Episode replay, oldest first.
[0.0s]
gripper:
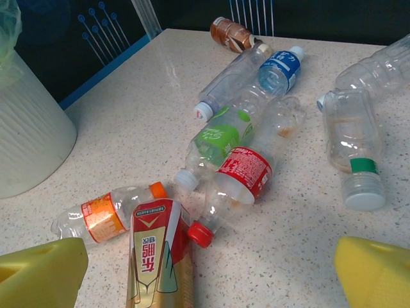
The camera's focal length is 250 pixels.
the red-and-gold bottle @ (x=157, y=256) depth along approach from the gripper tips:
11.6 centimetres
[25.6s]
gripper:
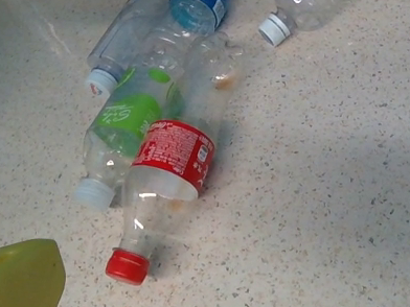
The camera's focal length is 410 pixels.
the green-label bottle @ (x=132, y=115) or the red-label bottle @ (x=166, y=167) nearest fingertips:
the red-label bottle
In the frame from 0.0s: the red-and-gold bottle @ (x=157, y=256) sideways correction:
left by 5.2 centimetres
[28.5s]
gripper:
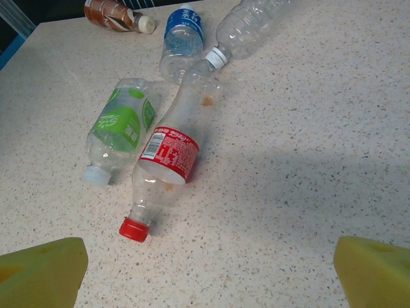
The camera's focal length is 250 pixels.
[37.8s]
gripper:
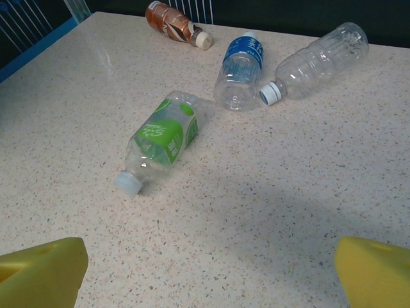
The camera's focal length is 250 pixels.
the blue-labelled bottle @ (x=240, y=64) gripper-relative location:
right by 4.9 centimetres, then up by 3.0 centimetres, then forward by 33.3 centimetres
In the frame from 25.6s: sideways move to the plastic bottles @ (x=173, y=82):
left by 8.7 centimetres
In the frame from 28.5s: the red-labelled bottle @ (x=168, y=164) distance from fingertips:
18.8 centimetres
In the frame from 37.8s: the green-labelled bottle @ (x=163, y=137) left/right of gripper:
left
